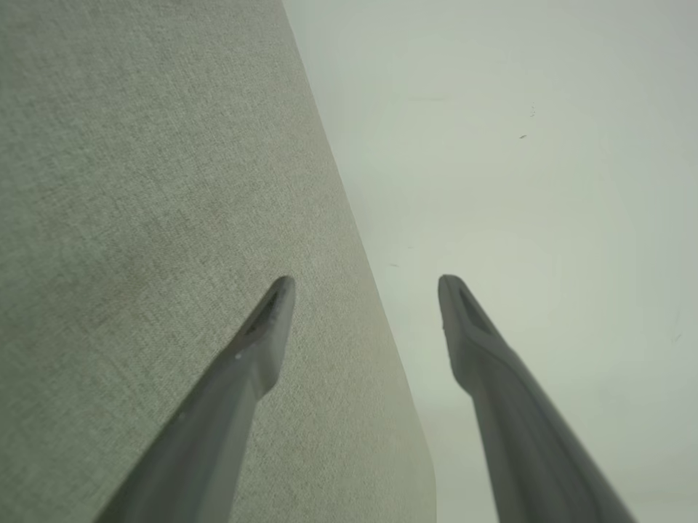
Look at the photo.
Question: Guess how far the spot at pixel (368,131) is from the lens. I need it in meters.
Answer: Somewhere near 0.561 meters.

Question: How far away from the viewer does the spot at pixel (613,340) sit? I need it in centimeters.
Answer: Its depth is about 66.8 centimeters.

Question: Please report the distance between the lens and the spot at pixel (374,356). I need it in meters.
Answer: Looks like 0.422 meters.

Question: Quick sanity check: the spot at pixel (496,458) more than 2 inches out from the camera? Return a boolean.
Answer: true

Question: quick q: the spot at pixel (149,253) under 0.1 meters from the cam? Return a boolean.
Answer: false

